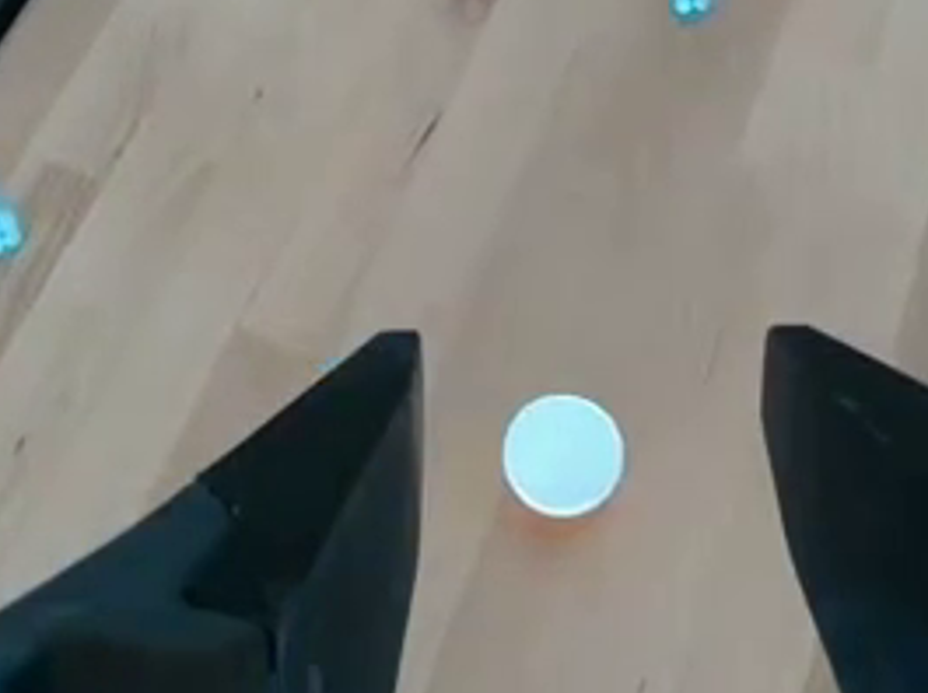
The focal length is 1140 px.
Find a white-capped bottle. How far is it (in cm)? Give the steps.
Pixel: (565, 453)
Endpoints: (563, 393), (563, 519)
Apparent size = 519 − 393 = 126 px
Actual size ≈ 4.7 cm
Depth = focal length × actual size / apparent size = 1140 × 4.7 / 126 = 42.5 cm
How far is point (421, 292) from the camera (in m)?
0.528
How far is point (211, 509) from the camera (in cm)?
7.0
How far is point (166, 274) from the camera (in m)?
0.535
